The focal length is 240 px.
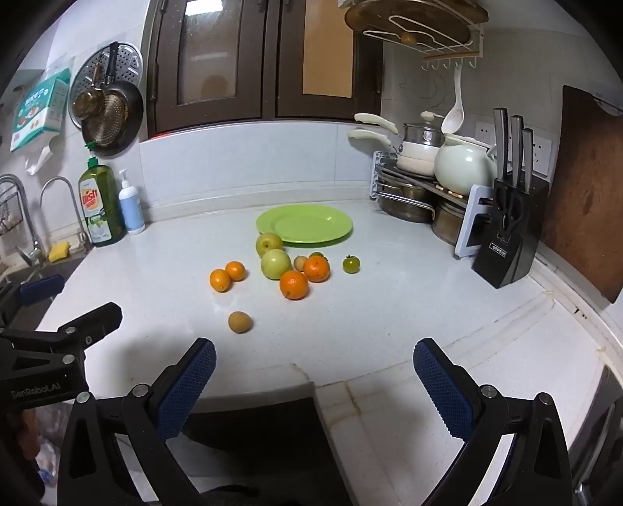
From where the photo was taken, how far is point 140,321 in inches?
11.22

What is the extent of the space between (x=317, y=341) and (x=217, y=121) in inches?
26.64

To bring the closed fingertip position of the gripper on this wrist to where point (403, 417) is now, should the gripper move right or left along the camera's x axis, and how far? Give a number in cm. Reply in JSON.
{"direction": "right", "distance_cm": 8.9}

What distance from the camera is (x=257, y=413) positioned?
0.726 ft

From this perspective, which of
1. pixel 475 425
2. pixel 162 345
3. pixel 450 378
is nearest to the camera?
pixel 475 425

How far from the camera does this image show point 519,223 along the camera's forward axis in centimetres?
31.6

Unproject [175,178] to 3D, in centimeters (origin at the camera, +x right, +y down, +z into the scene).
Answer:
(-40.6, -25.9, 57.8)

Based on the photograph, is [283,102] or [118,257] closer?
[118,257]

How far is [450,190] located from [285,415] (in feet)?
1.73

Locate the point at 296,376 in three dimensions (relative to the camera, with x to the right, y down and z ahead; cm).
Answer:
(-2.1, 11.9, 24.1)

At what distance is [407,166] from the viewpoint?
1.902 feet

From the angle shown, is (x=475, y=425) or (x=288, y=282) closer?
(x=475, y=425)

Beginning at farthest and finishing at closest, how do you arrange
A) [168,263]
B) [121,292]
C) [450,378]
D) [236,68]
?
[236,68] > [168,263] > [121,292] > [450,378]

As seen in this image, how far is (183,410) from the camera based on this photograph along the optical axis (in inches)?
2.74

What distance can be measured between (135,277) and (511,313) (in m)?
0.71

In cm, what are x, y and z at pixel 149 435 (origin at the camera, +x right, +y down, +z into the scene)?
(-4.7, 4.8, 4.3)

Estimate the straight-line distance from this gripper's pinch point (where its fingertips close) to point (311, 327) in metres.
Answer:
0.18

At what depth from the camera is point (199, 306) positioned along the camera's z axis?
324mm

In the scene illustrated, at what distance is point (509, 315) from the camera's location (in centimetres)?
31.6

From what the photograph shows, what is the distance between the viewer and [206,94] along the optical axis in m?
0.53

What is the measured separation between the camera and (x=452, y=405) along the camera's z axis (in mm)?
66

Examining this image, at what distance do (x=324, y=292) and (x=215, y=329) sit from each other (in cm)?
17.0

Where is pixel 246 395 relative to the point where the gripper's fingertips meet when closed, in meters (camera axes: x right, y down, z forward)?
(-0.073, 0.098, 0.089)

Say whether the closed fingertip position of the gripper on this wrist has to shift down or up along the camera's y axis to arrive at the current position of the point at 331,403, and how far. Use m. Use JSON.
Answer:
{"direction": "down", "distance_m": 0.101}

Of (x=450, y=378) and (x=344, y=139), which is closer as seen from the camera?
(x=450, y=378)

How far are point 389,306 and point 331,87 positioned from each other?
27.99 inches

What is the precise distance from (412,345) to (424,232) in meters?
0.39
